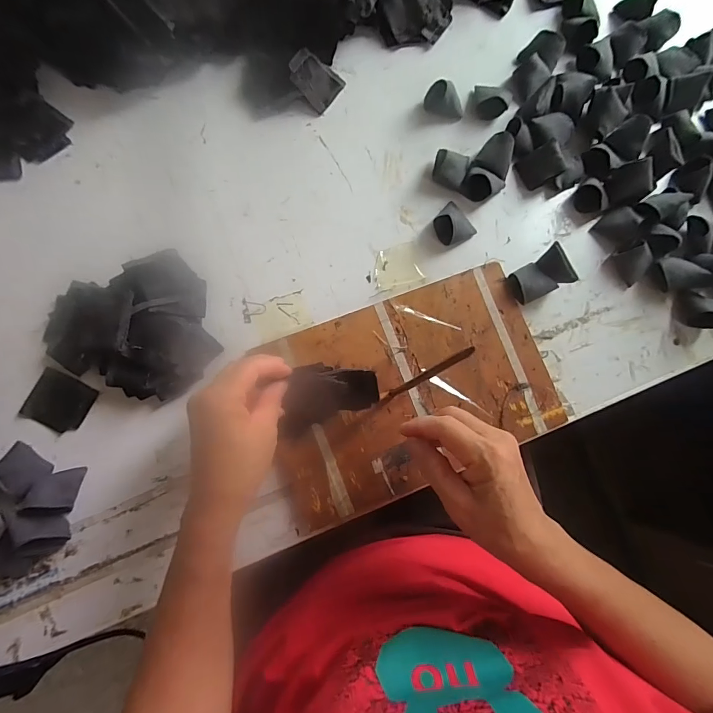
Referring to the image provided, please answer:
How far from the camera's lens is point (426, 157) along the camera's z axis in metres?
0.423

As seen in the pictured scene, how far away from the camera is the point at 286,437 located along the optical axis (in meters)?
0.358

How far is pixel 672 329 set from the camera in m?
0.414

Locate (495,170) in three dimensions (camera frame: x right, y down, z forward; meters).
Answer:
(0.149, -0.200, 0.414)

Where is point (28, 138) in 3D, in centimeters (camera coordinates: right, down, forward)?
(-33.1, -22.0, 39.0)

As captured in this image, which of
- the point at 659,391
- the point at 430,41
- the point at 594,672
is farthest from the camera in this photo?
the point at 659,391

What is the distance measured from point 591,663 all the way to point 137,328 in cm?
41.6

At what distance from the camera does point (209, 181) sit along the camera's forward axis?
0.405 m

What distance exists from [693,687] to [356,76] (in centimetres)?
60.3

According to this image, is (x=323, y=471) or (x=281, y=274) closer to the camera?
(x=323, y=471)

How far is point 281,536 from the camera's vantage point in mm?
360

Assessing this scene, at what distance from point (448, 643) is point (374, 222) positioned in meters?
0.375

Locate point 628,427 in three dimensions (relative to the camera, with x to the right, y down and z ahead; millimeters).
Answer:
(623, 163, 884)

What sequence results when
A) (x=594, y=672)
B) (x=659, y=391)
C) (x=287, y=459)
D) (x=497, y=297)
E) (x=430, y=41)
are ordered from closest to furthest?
(x=594, y=672) → (x=287, y=459) → (x=497, y=297) → (x=430, y=41) → (x=659, y=391)

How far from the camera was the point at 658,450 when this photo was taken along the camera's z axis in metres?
0.819

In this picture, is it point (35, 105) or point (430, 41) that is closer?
point (35, 105)

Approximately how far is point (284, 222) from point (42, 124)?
26.2 cm

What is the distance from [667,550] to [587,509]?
0.653ft

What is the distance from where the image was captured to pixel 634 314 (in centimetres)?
41.2

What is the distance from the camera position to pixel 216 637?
0.882 ft

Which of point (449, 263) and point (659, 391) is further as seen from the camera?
point (659, 391)

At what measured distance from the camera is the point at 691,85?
421 mm

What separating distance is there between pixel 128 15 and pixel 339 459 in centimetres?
46.5
